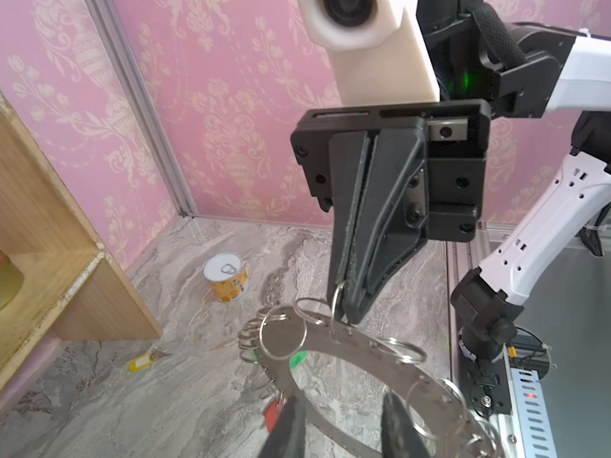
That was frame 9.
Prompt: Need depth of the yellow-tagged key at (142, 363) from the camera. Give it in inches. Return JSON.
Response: {"result_in": 24.8}

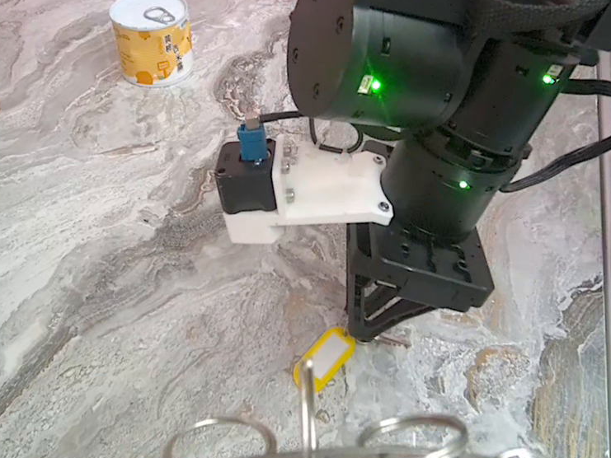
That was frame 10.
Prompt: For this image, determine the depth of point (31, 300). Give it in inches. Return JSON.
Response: {"result_in": 15.4}

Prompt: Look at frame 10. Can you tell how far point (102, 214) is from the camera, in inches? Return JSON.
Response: {"result_in": 17.5}

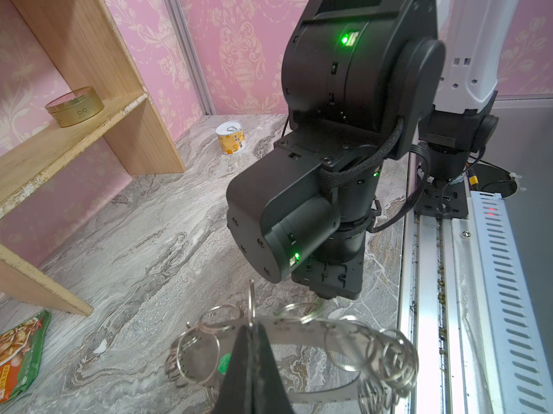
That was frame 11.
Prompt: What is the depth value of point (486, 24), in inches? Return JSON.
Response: {"result_in": 10.9}

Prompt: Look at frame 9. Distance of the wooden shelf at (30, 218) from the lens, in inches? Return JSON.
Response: {"result_in": 19.7}

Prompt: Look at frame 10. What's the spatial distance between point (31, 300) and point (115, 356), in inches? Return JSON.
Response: {"result_in": 3.1}

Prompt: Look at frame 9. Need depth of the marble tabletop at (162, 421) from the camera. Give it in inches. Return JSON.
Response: {"result_in": 21.5}

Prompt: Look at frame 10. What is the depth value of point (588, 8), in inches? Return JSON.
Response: {"result_in": 7.7}

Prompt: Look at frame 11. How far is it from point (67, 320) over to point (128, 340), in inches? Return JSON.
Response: {"result_in": 5.8}

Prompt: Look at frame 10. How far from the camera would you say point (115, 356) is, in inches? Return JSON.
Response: {"result_in": 14.4}

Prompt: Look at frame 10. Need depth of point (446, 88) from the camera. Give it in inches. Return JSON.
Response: {"result_in": 8.5}

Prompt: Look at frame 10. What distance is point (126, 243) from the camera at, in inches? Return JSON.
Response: {"result_in": 16.8}

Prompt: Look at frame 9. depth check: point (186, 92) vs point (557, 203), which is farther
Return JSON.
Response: {"result": "point (186, 92)"}

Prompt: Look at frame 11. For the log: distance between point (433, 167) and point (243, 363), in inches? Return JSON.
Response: {"result_in": 18.5}

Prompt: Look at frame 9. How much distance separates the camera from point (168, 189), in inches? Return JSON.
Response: {"result_in": 37.3}

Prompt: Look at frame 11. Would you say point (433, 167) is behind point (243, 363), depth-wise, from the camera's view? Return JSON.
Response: {"result": true}

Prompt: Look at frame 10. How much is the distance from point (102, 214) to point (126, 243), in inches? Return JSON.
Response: {"result_in": 1.5}

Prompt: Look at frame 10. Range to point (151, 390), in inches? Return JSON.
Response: {"result_in": 13.8}

